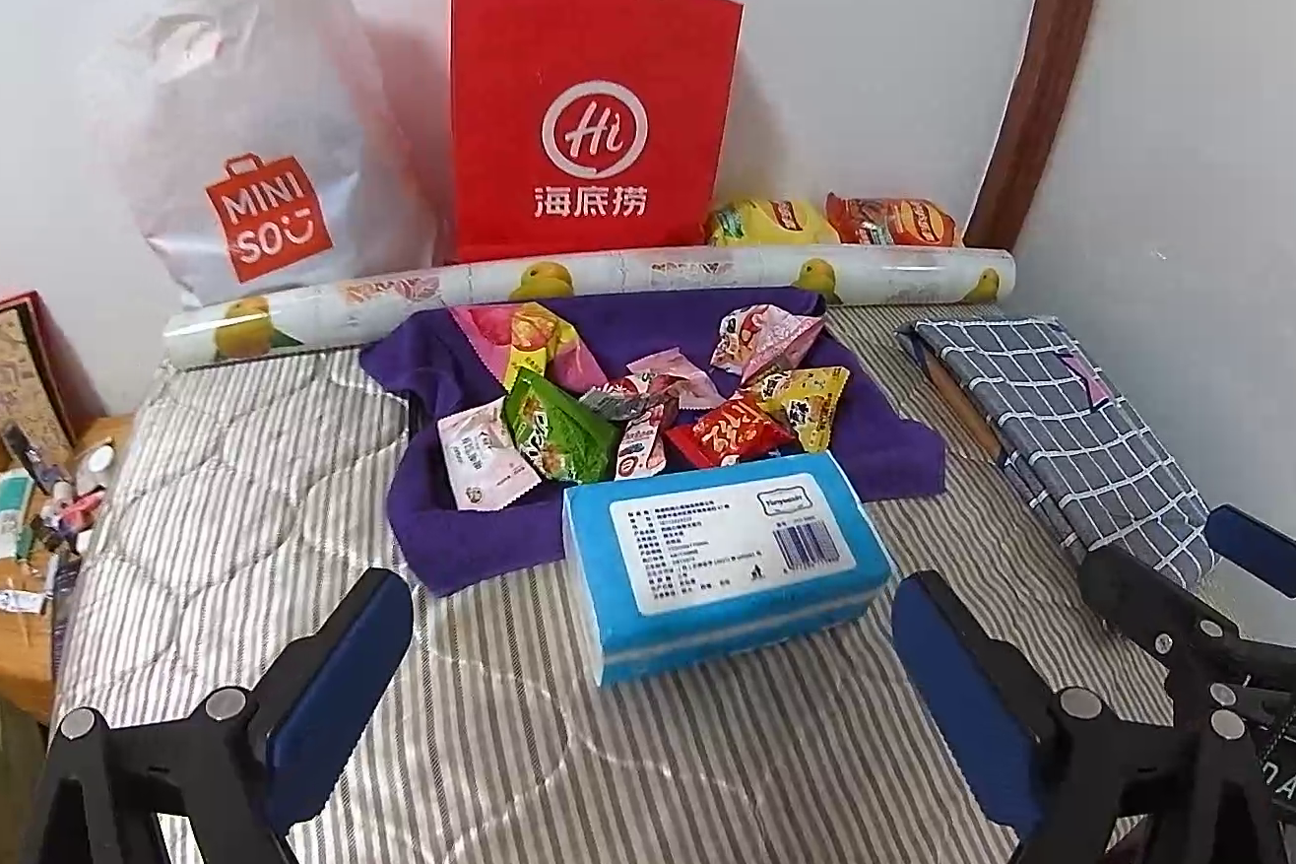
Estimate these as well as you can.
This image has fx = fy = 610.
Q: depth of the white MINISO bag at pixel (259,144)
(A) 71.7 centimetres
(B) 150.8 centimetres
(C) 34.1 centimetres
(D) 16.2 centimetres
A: (C)
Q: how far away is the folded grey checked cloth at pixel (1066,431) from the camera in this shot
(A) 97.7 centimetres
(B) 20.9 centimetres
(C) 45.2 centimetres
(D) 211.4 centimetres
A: (C)
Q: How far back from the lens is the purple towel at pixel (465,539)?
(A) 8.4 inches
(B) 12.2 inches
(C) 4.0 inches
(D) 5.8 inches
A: (B)
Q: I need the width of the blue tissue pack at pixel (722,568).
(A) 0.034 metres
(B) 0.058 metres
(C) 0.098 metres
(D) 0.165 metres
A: (C)
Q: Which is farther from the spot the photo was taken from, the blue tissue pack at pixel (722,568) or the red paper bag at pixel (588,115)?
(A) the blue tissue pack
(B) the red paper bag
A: (B)
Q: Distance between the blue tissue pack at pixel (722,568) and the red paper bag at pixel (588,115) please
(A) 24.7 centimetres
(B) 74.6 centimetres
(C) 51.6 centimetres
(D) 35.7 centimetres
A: (D)
